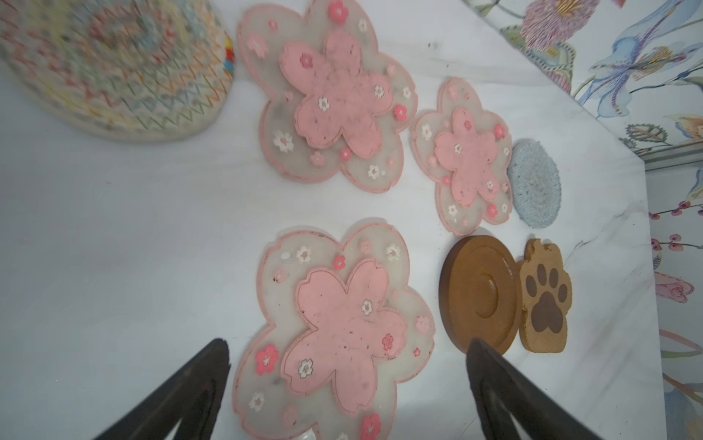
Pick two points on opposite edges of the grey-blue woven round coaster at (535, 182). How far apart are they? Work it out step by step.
True size: about 10.6 cm
Edge pixels: (526, 138), (543, 227)
Size in the image = sqrt((543 - 526)^2 + (227 - 138)^2) = 91 px
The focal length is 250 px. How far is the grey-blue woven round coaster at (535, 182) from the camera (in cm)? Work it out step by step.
Distance = focal length * true size / size in the image = 250 * 10.6 / 91 = 29.1 cm
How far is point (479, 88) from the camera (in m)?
0.284
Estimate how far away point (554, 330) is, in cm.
29.2
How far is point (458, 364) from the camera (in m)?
0.226
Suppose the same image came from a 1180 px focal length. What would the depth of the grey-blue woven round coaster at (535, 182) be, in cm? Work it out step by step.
Distance = focal length * true size / size in the image = 1180 * 10.6 / 91 = 137.5 cm
